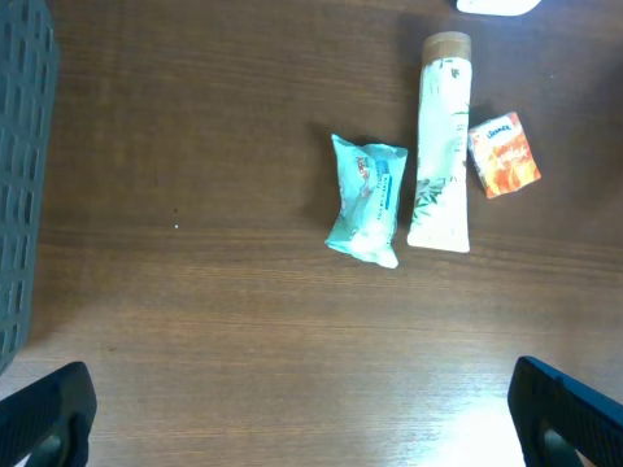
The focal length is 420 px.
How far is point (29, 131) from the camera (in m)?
0.347
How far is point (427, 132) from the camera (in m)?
0.419
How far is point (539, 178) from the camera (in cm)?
47.0
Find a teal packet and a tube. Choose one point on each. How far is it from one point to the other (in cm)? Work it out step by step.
Teal packet: pixel (371, 164), depth ~ 39.9 cm
Tube: pixel (440, 206), depth ~ 40.0 cm
Difference in the image plane ~ 7.7 cm
Depth difference = 40.0 - 39.9 = 0.1 cm
Distance = sqrt(difference in the image plane**2 + depth difference**2) = sqrt(7.7**2 + 0.1**2) = 7.7 cm
